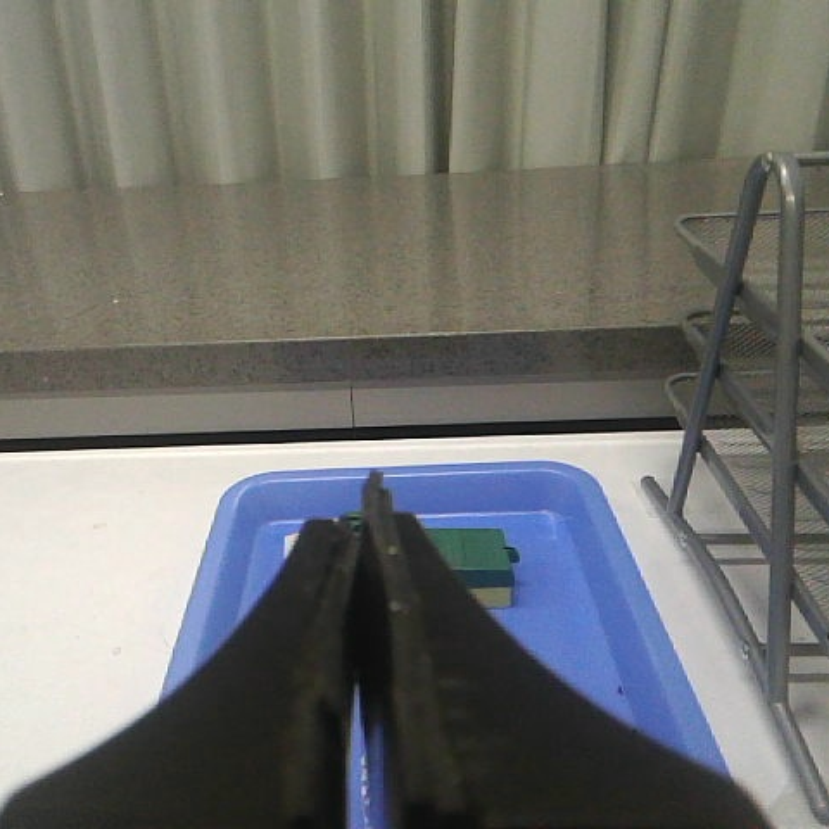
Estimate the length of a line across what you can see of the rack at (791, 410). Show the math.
Real size ≈ 27.3 cm
Opposite edges: (775, 154), (775, 721)
Apparent size = 721 − 154 = 567 px
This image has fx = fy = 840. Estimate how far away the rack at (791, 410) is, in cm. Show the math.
Depth = focal length × real size / apparent size = 840 × 27.3 / 567 = 40.4 cm
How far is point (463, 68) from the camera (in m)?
1.229
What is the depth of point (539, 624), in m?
0.502
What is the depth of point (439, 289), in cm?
78.9
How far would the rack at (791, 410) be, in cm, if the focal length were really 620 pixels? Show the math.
Depth = focal length × real size / apparent size = 620 × 27.3 / 567 = 29.9 cm
